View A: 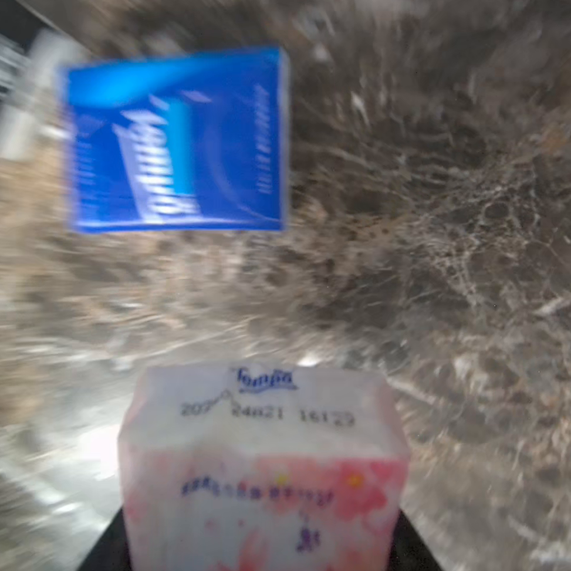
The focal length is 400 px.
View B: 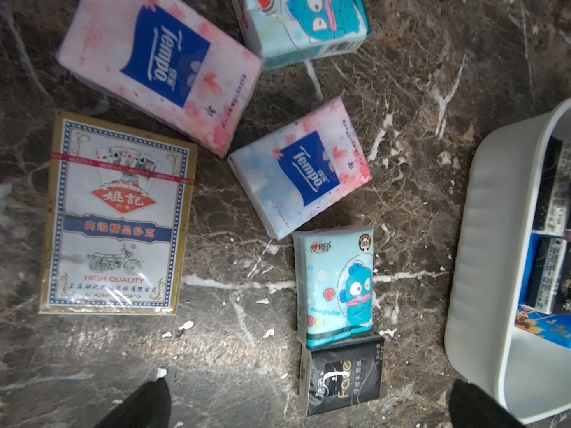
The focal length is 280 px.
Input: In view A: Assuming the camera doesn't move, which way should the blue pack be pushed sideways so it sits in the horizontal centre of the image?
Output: right
